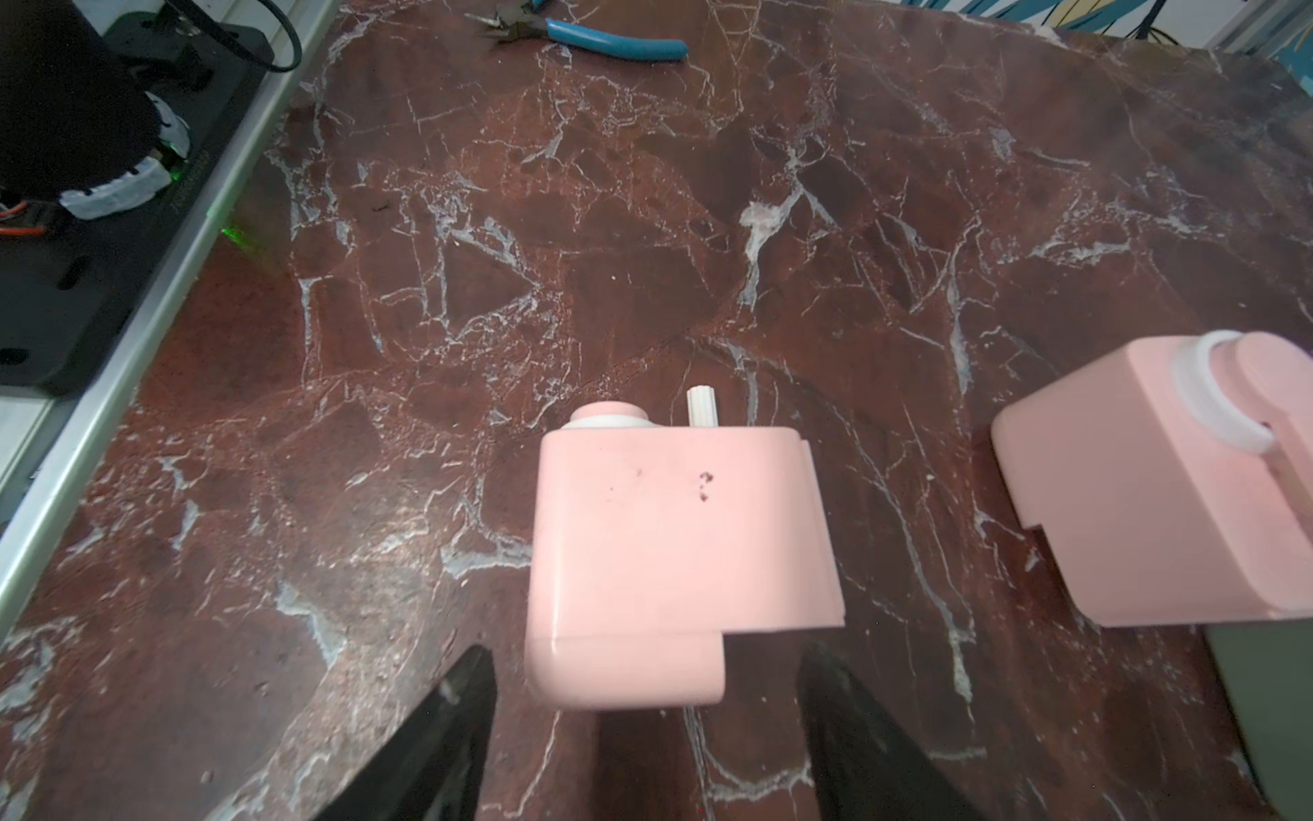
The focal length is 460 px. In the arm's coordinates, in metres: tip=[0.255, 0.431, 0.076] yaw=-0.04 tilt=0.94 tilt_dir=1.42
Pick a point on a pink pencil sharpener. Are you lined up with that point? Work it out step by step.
Pink pencil sharpener: pixel (676, 526)
Where the gripper would land if lowered vertically: (642, 666)
Error right in the image ≈ 0.008 m
Error up in the image ≈ 0.028 m
Image right, in the arm's axes = (cos(yaw), sin(yaw)) = (cos(-0.04), sin(-0.04)) = (0.999, -0.040)
Image up, in the arm's axes = (-sin(yaw), cos(yaw)) = (0.040, 0.999)
Move = error right × image right + error up × image up = 0.008 × (0.999, -0.040) + 0.028 × (0.040, 0.999) = (0.009, 0.028) m
New position = tip + move = (0.255, 0.431) + (0.009, 0.028) = (0.264, 0.459) m
Distance to move = √(0.009² + 0.028²) = 0.029 m
Lined up (within 0.02 m)? 0.029 ≥ 0.02, so no
